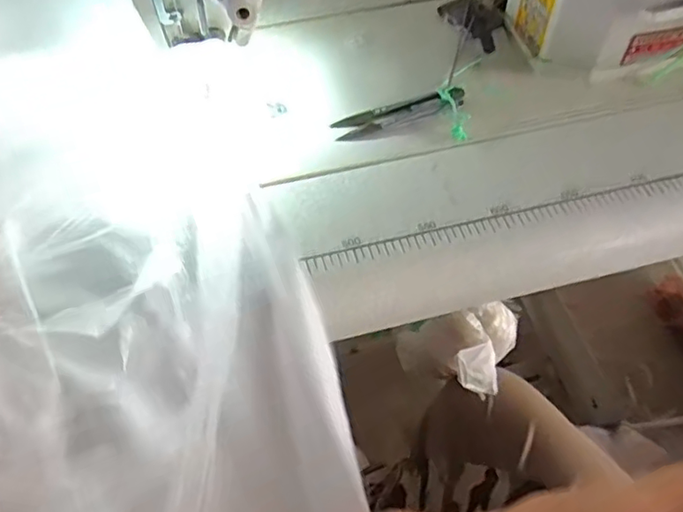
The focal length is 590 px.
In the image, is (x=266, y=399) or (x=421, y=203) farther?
(x=421, y=203)

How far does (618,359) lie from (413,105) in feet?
2.644

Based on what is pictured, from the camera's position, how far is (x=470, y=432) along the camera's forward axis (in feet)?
1.787

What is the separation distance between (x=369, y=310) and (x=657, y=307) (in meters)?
0.873

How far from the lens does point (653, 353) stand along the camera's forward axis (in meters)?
1.025

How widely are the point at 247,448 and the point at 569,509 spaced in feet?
0.543

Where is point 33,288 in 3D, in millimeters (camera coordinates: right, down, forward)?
(-180, 19, 347)

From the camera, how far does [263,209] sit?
1.247 ft

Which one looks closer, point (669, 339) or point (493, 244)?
point (493, 244)

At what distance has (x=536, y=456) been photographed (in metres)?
0.487

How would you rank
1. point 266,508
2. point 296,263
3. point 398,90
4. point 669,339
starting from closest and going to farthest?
point 266,508
point 296,263
point 398,90
point 669,339

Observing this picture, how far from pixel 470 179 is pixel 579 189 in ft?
0.232

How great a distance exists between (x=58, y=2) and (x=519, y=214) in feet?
1.141

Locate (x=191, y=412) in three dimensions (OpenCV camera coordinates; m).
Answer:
(-0.082, 0.086, 0.324)

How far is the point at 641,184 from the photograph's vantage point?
39.5 cm

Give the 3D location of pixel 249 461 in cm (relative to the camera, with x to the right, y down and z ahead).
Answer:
(-5.0, 11.2, 32.2)

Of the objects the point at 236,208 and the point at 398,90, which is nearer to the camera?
the point at 236,208

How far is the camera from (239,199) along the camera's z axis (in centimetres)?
38.3

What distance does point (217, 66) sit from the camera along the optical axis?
468 mm

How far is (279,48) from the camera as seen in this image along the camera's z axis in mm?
484

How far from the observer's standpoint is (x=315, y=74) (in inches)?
18.42

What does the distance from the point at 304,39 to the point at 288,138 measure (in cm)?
11.4

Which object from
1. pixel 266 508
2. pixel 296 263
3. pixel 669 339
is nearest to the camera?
pixel 266 508
